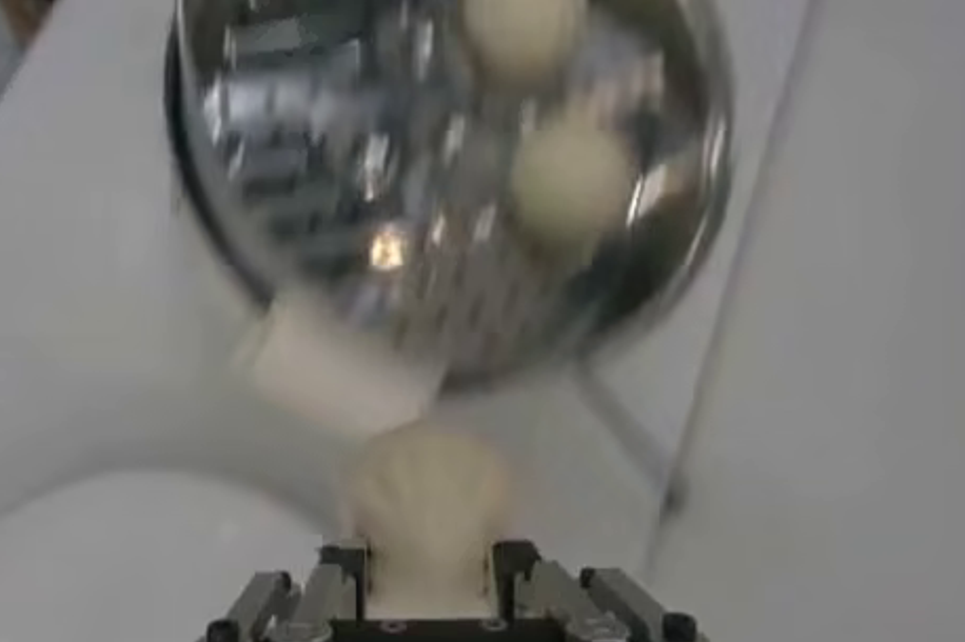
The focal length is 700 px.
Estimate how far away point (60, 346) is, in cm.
45.1
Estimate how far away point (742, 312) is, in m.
0.65
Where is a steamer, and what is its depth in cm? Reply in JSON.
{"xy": [329, 167], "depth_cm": 37.1}
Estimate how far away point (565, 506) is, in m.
0.57
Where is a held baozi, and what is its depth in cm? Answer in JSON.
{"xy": [426, 499], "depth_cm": 24.0}
